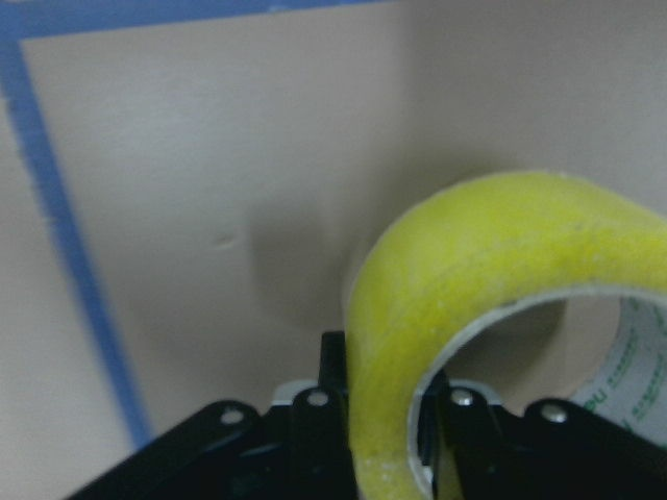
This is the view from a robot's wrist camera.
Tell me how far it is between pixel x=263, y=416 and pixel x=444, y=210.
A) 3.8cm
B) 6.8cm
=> B) 6.8cm
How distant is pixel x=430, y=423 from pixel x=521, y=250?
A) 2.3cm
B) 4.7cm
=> B) 4.7cm
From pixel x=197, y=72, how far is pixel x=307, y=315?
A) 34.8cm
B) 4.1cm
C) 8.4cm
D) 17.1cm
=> C) 8.4cm
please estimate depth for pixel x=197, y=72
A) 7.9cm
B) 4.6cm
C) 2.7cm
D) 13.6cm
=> D) 13.6cm
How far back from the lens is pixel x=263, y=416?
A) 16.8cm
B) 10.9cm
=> B) 10.9cm
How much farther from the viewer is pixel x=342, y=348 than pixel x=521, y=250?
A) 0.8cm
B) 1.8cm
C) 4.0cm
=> C) 4.0cm
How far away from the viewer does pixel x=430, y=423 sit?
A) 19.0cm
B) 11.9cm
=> B) 11.9cm
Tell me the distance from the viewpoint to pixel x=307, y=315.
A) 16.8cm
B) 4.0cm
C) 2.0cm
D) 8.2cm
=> A) 16.8cm
